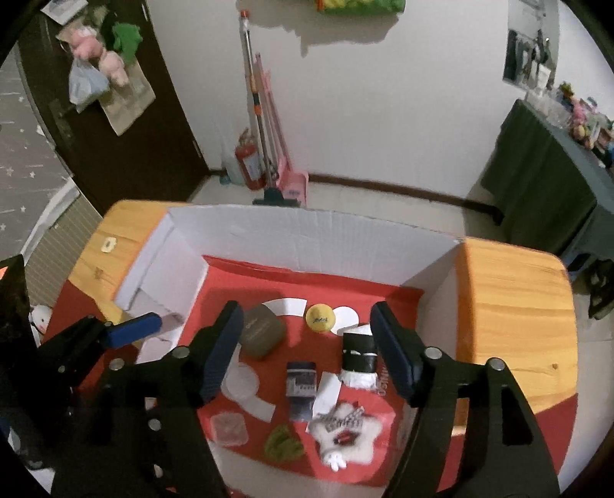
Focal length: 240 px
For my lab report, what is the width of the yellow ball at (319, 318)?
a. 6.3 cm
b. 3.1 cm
b
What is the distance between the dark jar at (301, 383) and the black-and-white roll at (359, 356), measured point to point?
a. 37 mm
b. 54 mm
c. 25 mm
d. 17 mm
b
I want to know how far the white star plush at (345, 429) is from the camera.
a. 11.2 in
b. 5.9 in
b
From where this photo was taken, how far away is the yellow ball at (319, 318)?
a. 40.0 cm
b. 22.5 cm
b
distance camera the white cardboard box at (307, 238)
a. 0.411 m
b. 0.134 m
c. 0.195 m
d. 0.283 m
c
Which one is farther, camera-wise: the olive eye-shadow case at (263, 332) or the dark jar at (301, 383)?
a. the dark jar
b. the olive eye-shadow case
b
